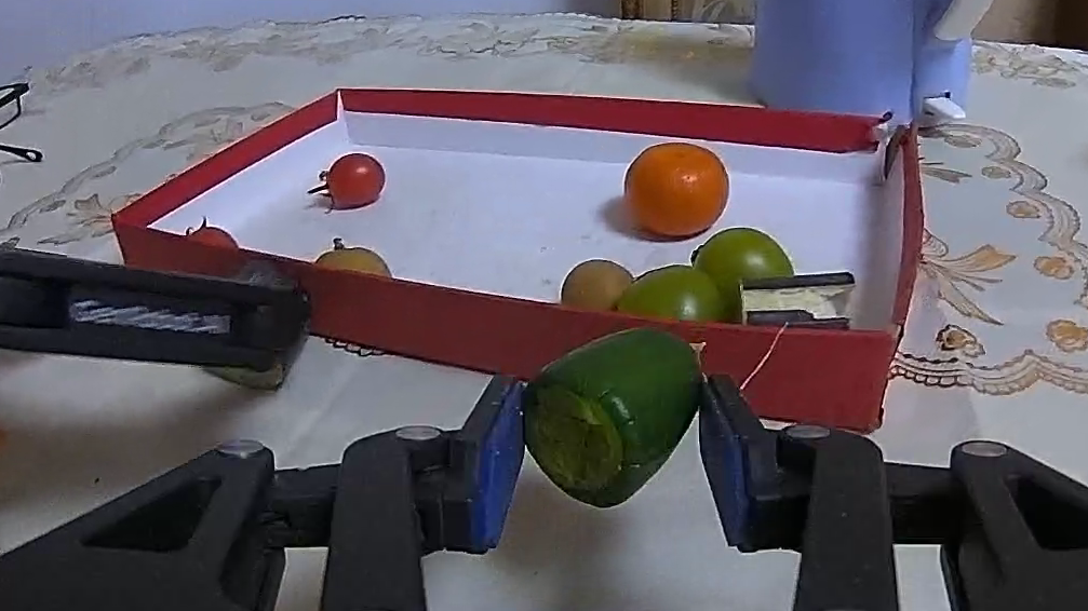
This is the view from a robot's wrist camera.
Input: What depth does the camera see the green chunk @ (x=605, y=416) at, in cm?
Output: 12.5
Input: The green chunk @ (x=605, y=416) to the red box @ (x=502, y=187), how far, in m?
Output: 0.275
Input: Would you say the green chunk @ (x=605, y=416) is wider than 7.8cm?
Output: No
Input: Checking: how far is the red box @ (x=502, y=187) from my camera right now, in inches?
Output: 15.4
